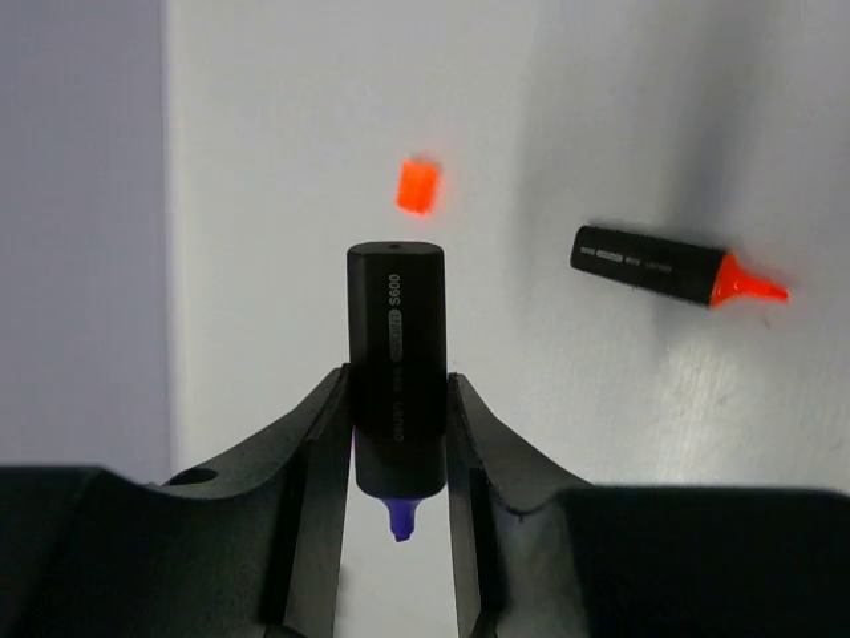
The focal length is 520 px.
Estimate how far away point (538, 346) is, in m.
0.305
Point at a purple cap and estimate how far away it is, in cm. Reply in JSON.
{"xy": [403, 508], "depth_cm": 14.1}
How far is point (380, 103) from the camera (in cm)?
35.7
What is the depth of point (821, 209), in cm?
21.5
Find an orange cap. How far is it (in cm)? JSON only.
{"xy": [420, 173], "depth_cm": 33.1}
